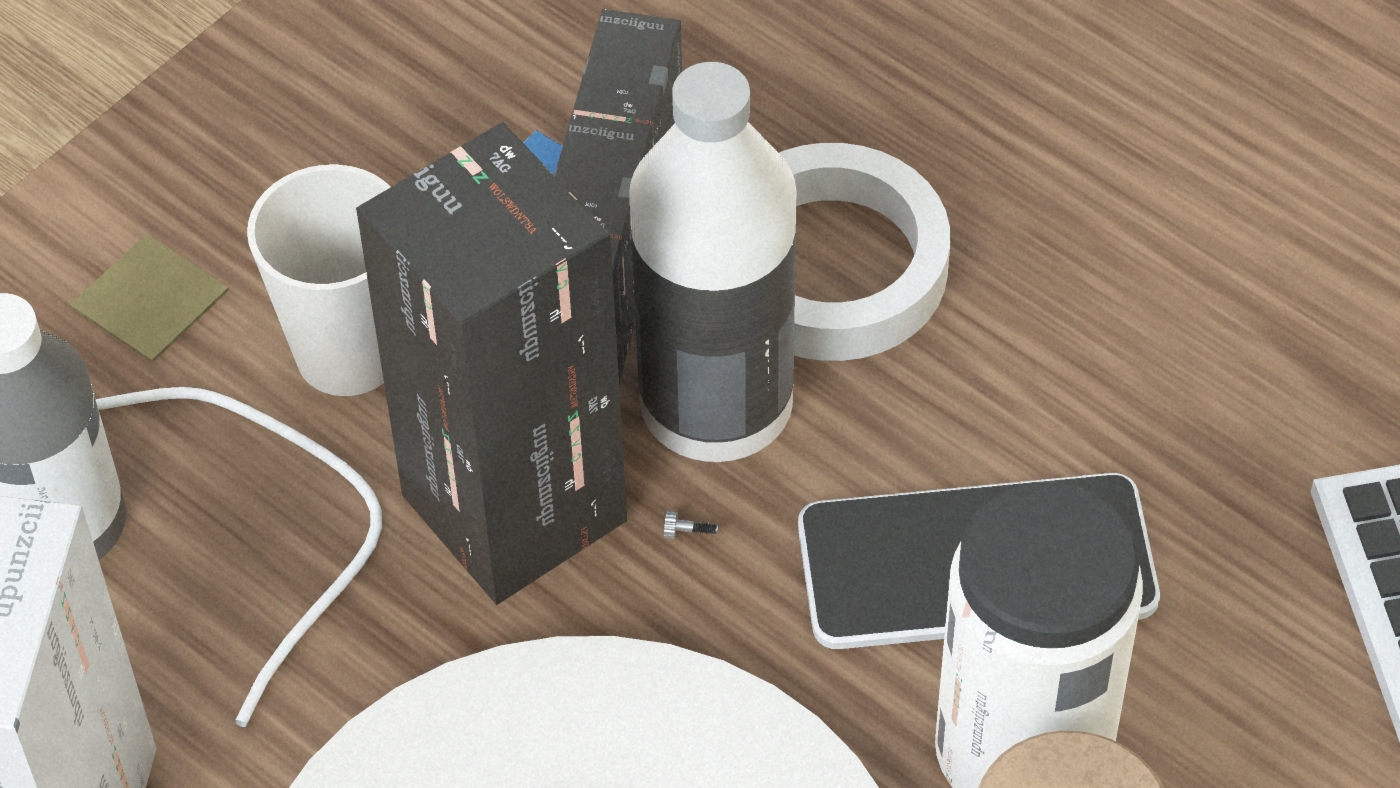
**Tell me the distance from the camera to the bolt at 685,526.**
Maybe 1.41 m.

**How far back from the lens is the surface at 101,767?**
Close to 1.27 m.

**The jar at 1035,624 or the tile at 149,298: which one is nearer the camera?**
The jar is the nearer one.

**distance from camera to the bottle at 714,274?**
Somewhere near 1.32 m.

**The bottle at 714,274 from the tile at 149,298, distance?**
About 0.30 m, straight-line.

